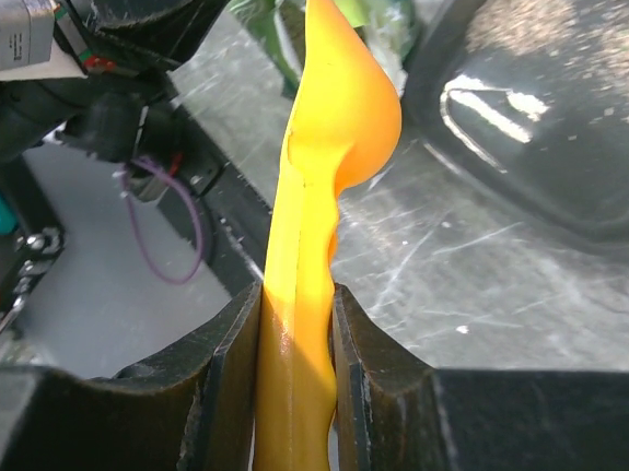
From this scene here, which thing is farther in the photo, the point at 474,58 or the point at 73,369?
the point at 73,369

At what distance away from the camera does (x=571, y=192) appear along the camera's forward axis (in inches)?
15.14

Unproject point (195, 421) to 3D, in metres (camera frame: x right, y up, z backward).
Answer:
(-0.017, -0.027, -0.062)

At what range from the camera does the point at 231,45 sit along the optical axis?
0.54 m

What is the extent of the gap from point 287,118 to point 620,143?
33.4cm

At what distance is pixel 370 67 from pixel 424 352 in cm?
35.2

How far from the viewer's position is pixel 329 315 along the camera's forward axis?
0.13m

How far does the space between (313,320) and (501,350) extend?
0.36 meters

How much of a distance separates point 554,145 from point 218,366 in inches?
15.95

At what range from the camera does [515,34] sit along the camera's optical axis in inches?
15.80

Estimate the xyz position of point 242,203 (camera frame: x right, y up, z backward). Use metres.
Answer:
(-0.091, 0.040, -0.539)

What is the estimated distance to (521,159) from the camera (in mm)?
401

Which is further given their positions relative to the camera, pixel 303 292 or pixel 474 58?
pixel 474 58

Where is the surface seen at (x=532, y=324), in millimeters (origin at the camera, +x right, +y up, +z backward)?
(206, -84, -404)

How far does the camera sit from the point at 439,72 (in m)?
0.42

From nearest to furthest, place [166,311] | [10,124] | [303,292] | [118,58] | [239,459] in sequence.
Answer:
1. [239,459]
2. [303,292]
3. [118,58]
4. [10,124]
5. [166,311]

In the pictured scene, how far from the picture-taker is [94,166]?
65.0cm

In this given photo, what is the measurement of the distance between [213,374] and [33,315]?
81.2 centimetres

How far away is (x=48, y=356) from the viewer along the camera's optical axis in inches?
28.18

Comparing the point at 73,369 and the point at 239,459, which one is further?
the point at 73,369

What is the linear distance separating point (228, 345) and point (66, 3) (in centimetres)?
19.8

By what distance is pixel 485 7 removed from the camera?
16.19 inches

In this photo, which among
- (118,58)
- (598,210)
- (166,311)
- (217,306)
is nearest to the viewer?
(118,58)
